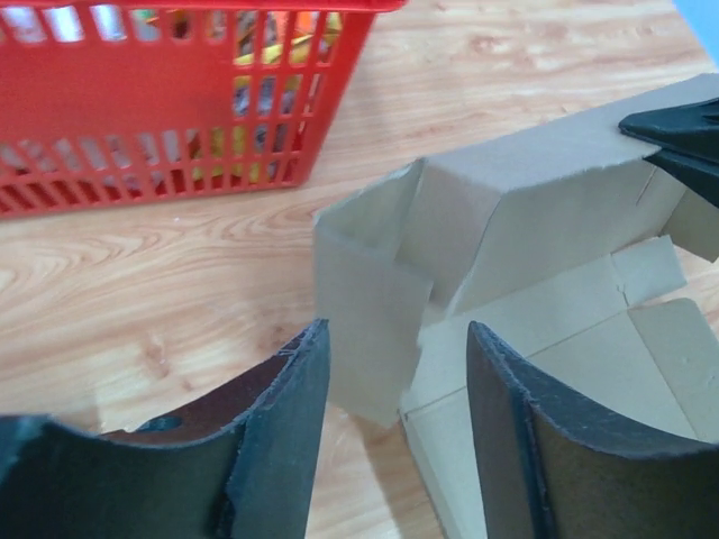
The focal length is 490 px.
(1) Between the surface at (x=371, y=224) and the surface at (x=118, y=217), which is further from where the shot was taken?
Solution: the surface at (x=118, y=217)
(2) In this picture, how far from the camera is the surface at (x=125, y=264), in cm?
Solution: around 39.5cm
(3) depth of the surface at (x=345, y=147) relative to the surface at (x=23, y=311), how much more
Report lengths in cm.
Solution: around 10.7cm
(4) Does the surface at (x=384, y=302) lie farther from the camera than the surface at (x=2, y=199)? (Y/N)
Solution: N
(5) how far the surface at (x=125, y=264) from the surface at (x=118, y=217)
Report lengths in cm.
Solution: around 4.2cm
